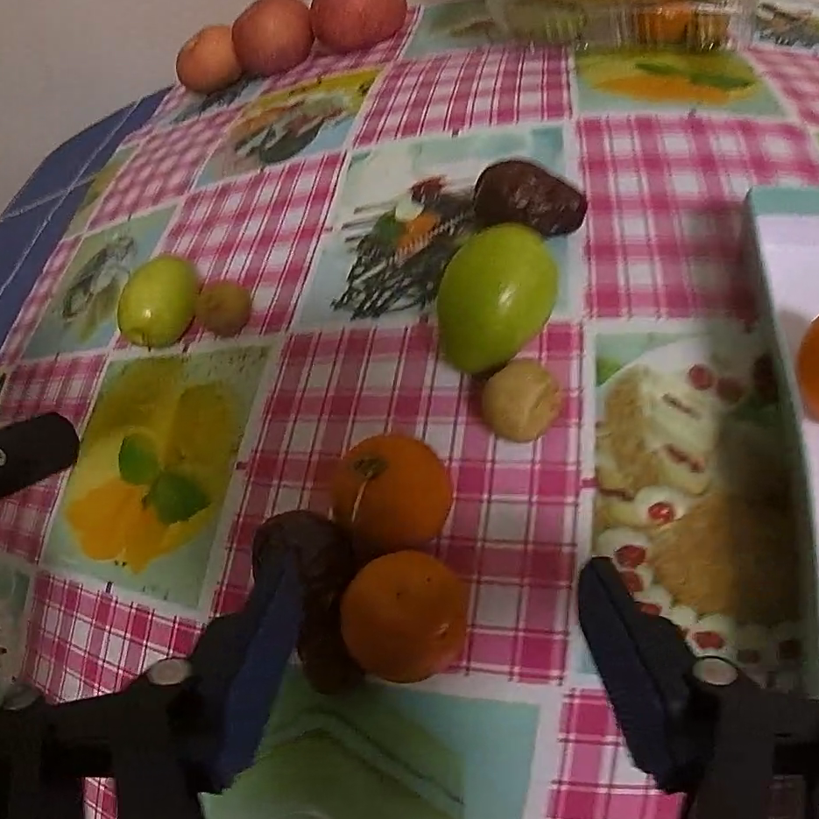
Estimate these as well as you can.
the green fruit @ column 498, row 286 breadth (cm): 4.8
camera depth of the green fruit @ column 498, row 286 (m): 0.161
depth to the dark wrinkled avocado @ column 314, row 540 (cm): 14.5
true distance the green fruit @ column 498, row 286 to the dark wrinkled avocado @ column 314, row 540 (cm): 9.3
